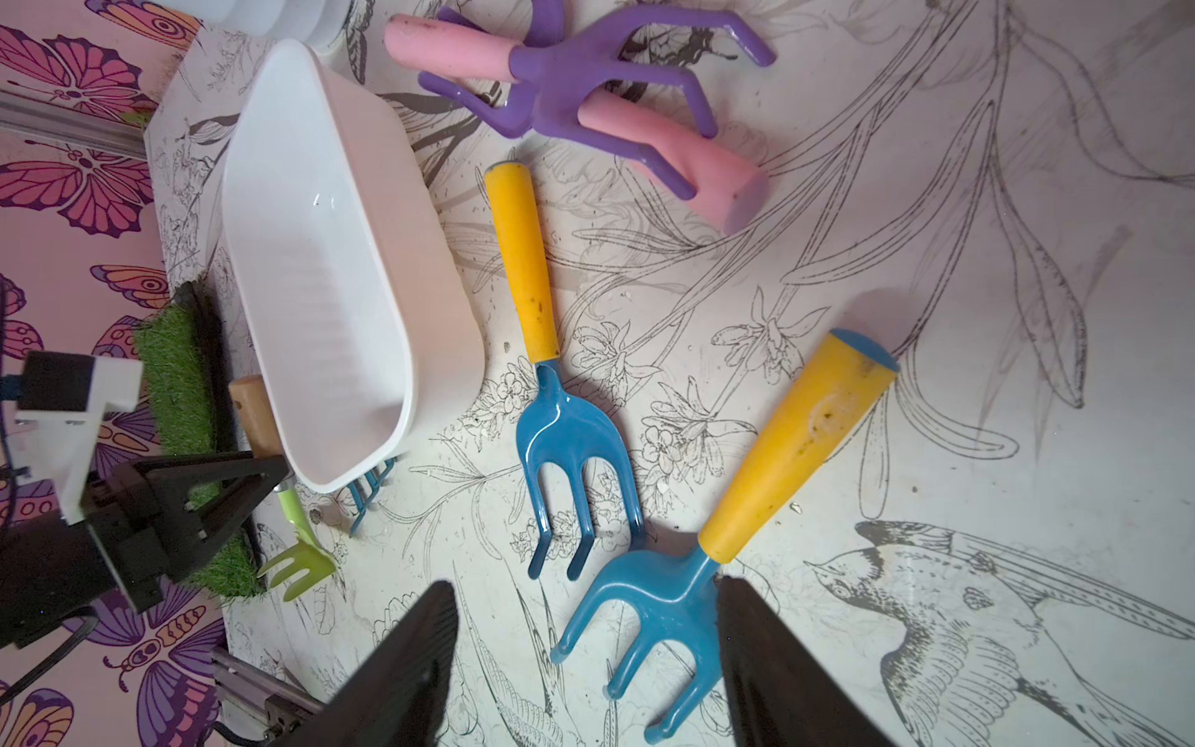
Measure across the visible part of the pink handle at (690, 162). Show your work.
Physical size ≈ 8.6 cm
Edges: (596, 90), (757, 213)
Size in the image = √((757 - 596)² + (213 - 90)²) = 203 px
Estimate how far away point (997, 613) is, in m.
0.147
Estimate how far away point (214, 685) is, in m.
0.626
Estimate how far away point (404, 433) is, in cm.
21.9
